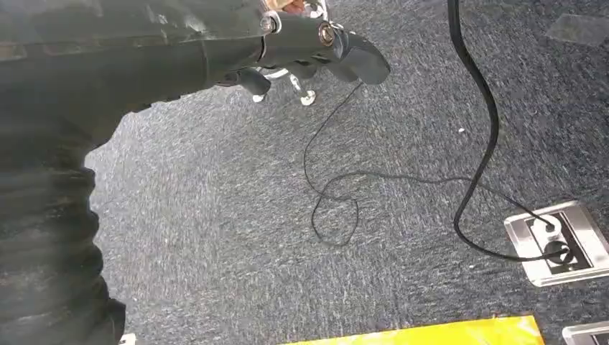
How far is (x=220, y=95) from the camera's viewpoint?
1.098 meters

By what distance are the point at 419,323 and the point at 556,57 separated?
0.557 meters

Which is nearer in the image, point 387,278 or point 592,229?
point 592,229

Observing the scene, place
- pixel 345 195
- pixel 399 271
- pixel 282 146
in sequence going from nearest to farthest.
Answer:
1. pixel 399 271
2. pixel 345 195
3. pixel 282 146

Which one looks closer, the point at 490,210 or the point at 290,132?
the point at 490,210

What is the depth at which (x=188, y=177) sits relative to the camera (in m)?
1.041

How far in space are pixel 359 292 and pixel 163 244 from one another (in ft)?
2.274

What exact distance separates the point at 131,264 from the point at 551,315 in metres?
1.156

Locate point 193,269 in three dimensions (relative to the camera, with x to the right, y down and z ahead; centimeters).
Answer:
(-34.0, 27.8, 89.5)

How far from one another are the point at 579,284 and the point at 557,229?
0.269ft

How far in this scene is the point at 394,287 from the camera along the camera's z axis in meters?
0.586

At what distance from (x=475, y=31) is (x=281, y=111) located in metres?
0.526

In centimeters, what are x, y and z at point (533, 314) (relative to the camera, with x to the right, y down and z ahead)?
(34.1, 21.4, 46.4)

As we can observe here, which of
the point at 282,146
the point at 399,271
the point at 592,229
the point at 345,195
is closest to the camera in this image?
the point at 592,229

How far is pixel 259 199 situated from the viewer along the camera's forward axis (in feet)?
2.774

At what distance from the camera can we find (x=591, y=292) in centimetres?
44.0

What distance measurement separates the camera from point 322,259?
0.688 metres

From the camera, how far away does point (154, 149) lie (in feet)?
3.996

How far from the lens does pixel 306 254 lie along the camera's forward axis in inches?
28.11

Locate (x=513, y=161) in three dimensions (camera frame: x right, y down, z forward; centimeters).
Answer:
(36.8, -2.3, 55.1)

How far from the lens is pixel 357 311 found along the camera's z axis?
0.609 meters

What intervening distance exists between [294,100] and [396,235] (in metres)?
0.493

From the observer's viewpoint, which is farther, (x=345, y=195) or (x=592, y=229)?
(x=345, y=195)
